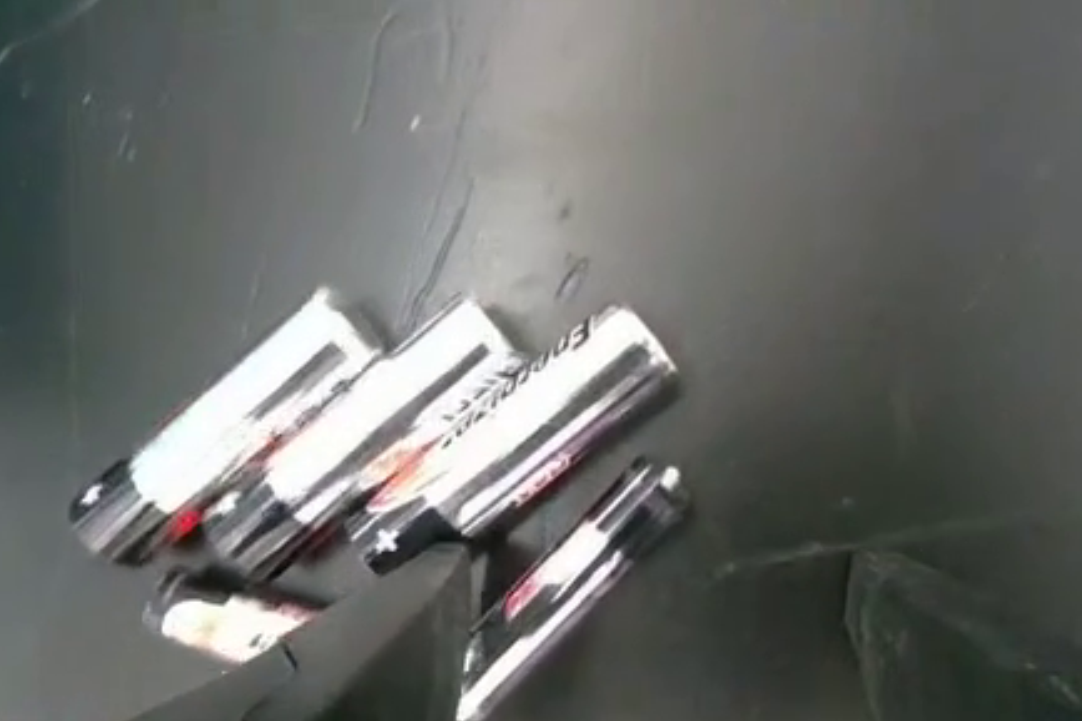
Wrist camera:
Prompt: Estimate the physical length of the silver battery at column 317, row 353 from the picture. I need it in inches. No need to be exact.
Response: 2

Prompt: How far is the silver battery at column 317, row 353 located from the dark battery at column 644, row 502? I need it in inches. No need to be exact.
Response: 2

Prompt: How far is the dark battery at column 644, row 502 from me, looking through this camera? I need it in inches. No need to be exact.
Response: 5

